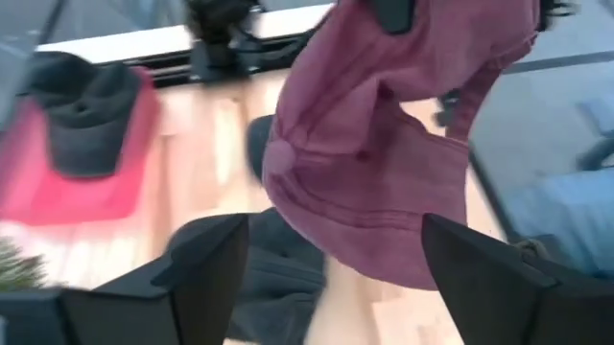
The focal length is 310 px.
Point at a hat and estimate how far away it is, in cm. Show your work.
Position in the image: (83, 94)
Edges: (67, 176), (88, 63)
Span in pixels = √((88 - 67)² + (176 - 63)²) = 115 px
Physical span ≈ 18.4 cm
Depth = focal length × physical span / span in pixels = 310 × 18.4 / 115 = 49.6 cm
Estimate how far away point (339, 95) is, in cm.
15.8
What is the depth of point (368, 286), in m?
0.39
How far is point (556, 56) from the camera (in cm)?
186.0
